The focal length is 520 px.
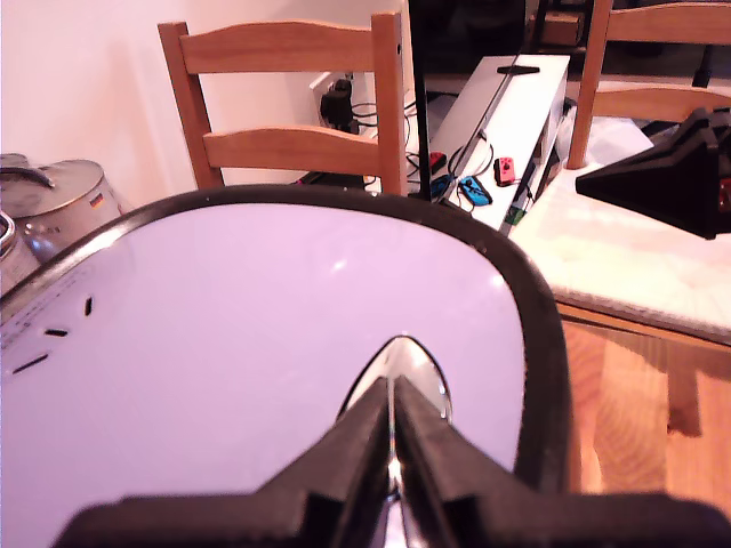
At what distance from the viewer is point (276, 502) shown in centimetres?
5.8

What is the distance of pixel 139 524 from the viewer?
55 millimetres

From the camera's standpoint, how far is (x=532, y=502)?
0.056 m

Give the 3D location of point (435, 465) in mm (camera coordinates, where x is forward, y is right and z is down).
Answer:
(87, 11, 33)

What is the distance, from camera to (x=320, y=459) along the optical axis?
90 millimetres

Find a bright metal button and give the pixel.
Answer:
(401,364)

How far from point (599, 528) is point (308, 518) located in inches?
1.20

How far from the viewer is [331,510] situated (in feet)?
0.226

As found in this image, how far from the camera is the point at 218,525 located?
55 mm

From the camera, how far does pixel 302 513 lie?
5.6 cm

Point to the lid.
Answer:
(71, 178)

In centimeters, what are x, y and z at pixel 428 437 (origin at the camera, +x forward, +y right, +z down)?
(9.7, 1.1, 3.1)

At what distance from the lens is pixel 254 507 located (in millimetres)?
57
